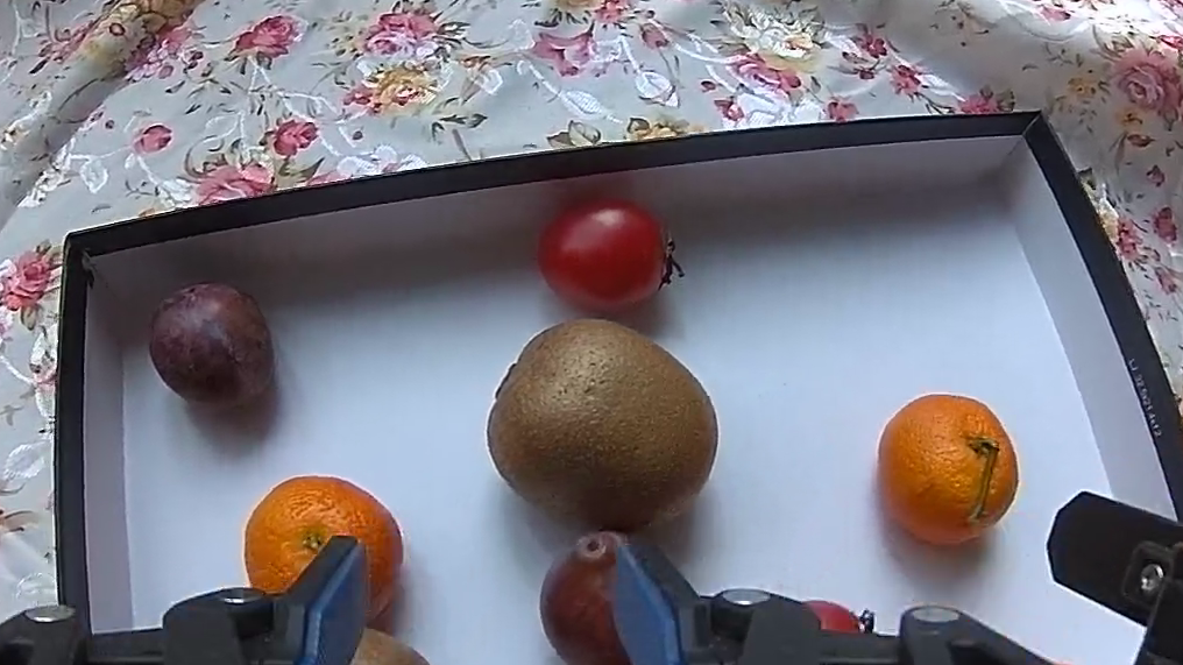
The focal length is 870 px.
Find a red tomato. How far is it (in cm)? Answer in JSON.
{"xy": [604, 254], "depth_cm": 24.2}
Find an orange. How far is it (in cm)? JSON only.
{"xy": [948, 459], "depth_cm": 21.0}
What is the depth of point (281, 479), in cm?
23.8
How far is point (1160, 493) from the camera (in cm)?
21.3
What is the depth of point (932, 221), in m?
0.28
